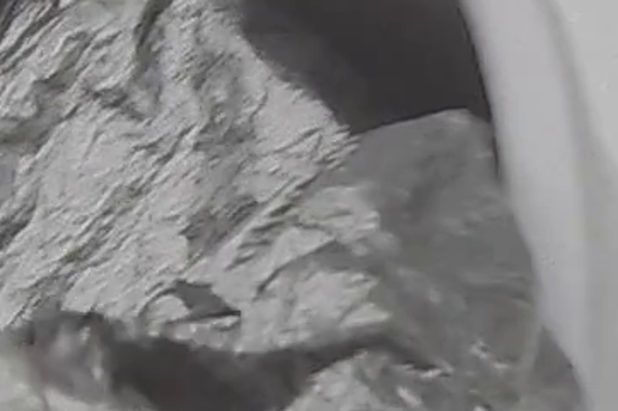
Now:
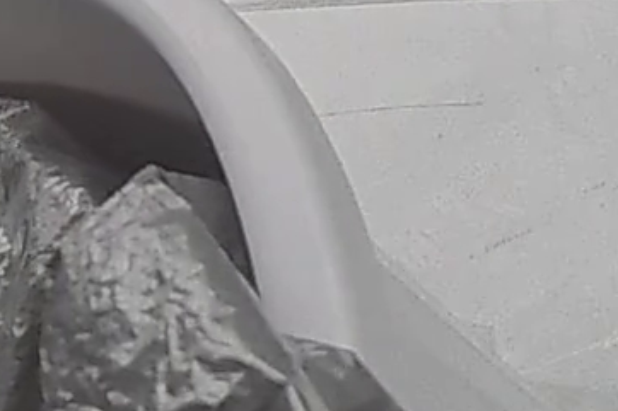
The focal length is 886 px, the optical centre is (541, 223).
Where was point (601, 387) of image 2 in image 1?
out of view
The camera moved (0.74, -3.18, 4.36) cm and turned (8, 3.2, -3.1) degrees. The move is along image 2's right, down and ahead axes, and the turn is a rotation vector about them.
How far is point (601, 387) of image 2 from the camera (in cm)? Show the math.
Same point in image 1: out of view, so can't triangulate
Estimated depth ~ 32.5 cm
